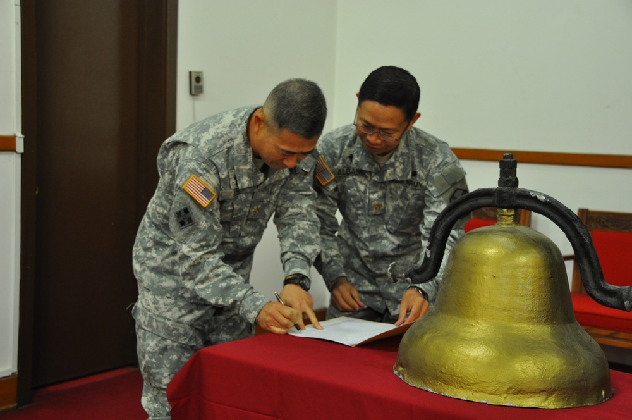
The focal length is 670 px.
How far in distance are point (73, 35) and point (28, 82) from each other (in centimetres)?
44

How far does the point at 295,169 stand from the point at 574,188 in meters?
2.18

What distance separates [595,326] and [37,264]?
2498 millimetres

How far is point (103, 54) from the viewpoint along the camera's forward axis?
3.21 metres

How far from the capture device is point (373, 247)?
7.29ft

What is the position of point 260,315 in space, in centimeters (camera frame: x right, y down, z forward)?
(-13, 25, 160)

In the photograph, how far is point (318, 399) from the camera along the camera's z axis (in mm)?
1218

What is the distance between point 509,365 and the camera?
3.50ft

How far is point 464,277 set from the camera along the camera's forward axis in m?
1.16

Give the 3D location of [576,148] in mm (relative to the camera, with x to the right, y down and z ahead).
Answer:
(1384, -325, 3582)

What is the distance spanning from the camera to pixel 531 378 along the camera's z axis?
41.8 inches

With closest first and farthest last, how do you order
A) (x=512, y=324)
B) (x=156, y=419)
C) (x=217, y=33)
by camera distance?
1. (x=512, y=324)
2. (x=156, y=419)
3. (x=217, y=33)

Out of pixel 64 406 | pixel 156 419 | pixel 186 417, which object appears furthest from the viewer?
pixel 64 406

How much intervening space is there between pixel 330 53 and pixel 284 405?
3.40m

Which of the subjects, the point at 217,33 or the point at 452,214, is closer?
the point at 452,214

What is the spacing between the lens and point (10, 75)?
2686mm

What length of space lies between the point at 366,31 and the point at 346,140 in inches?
90.5

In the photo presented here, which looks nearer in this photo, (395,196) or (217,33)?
(395,196)

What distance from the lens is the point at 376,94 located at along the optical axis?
195cm

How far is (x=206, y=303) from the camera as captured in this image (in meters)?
1.96

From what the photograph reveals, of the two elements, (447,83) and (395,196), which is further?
(447,83)

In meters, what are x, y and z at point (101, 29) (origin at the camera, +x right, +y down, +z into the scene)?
(-1.01, -0.85, 3.18)

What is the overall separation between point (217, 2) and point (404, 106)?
74.5 inches
